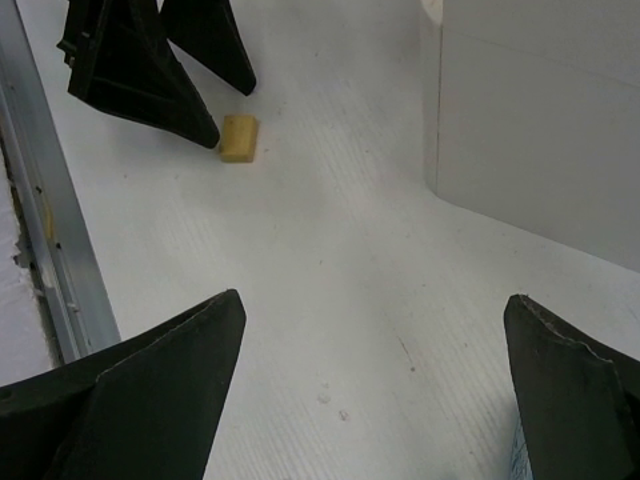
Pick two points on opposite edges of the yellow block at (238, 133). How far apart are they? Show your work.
Real size ≈ 3.6 cm
Edges: (235, 163), (241, 115)
Size in pixels = sqrt((241 - 235)^2 + (163 - 115)^2) = 48 px
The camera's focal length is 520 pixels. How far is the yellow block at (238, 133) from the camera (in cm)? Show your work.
Distance = focal length * real size / size in pixels = 520 * 3.6 / 48 = 39.0 cm
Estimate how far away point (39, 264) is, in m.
0.353
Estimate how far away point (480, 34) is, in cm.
20.6
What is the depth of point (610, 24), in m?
0.180
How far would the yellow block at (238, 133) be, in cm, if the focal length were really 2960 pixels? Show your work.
Distance = focal length * real size / size in pixels = 2960 * 3.6 / 48 = 222.0 cm
